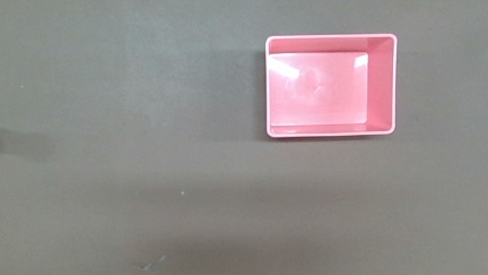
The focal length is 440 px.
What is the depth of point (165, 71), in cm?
54.2
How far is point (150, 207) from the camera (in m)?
0.566
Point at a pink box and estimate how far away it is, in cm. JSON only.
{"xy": [330, 83], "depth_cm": 54.8}
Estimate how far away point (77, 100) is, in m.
0.544
